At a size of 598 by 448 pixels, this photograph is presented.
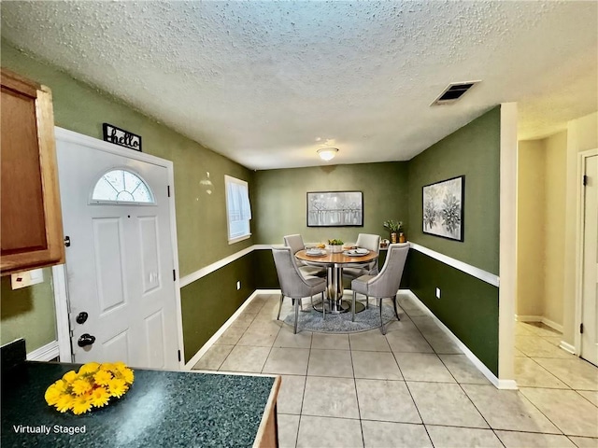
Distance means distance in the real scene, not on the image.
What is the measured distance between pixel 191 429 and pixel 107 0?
1483mm

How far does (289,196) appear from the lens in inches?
178

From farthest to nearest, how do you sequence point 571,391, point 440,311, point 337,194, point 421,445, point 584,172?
point 337,194
point 440,311
point 584,172
point 571,391
point 421,445

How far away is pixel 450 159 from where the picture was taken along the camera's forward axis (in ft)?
8.82

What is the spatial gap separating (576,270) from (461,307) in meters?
1.11

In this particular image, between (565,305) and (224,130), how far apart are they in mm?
3840

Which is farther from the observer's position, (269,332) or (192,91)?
(269,332)

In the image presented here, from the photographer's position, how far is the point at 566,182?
2492 millimetres

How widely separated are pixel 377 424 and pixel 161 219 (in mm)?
2228

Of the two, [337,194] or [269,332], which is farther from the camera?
[337,194]

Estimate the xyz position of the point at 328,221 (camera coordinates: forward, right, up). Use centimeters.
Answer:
(445, 53, 4)

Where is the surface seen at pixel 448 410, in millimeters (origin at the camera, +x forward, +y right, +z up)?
(1800, 1096, -1363)

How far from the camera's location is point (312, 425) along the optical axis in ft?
5.59

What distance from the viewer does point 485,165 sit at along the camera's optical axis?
210cm

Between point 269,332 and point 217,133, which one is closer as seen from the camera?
point 217,133

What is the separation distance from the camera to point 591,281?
7.45 feet

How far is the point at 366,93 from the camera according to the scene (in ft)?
5.41

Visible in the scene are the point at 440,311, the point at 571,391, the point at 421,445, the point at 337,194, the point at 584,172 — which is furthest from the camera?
the point at 337,194

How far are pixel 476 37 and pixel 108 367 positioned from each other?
2091 millimetres

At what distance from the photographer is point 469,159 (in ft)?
7.64

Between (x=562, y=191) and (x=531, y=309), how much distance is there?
1492mm

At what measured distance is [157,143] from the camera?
2.05 metres

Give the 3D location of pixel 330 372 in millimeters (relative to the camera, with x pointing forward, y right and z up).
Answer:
(2256, 287, -1366)
